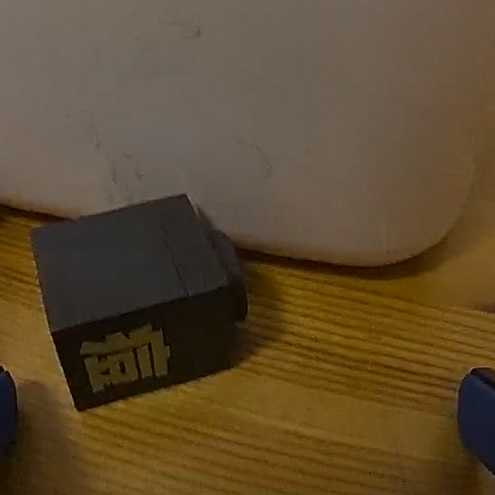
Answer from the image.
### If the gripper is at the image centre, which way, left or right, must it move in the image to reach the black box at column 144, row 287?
Left.

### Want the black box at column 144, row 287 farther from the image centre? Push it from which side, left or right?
Right.

